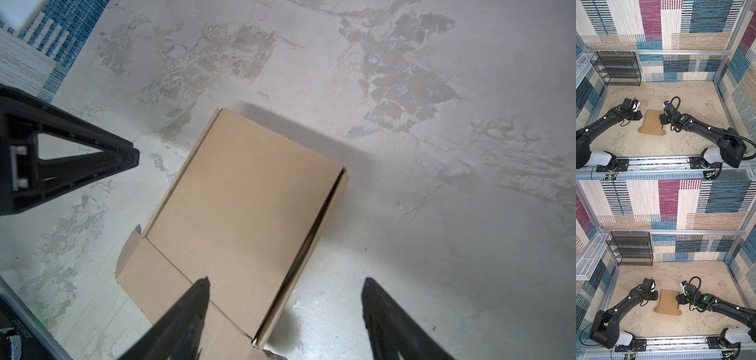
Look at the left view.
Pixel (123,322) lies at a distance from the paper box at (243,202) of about 22.6 cm.
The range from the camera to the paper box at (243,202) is 19.1 cm.
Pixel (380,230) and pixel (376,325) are 13.3 cm apart.
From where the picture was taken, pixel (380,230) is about 20.2 cm away.
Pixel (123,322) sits 25.1 cm from the camera.
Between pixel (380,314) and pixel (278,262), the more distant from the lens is pixel (278,262).
